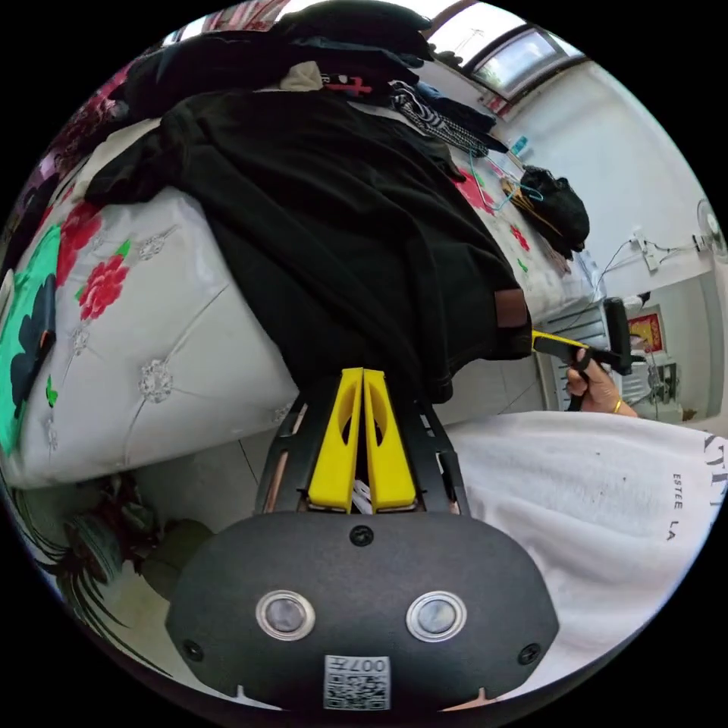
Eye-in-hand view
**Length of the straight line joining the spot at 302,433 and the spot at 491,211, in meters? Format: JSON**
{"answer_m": 0.591}

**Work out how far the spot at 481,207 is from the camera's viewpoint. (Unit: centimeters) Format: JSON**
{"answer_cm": 35.4}

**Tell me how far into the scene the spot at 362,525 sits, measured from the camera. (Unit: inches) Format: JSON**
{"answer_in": 1.9}

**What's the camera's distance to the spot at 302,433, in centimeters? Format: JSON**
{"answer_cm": 8.0}

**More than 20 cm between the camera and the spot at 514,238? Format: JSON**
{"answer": true}

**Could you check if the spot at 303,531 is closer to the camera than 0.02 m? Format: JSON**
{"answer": false}

